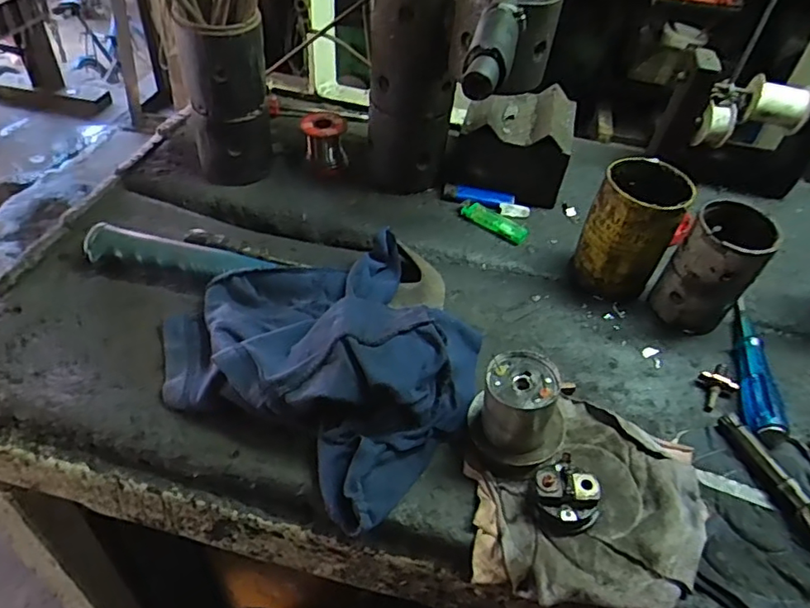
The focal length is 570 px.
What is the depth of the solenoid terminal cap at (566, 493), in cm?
39.3
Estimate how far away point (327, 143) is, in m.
0.65
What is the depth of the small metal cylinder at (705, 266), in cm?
51.5
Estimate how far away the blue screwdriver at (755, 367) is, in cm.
49.8
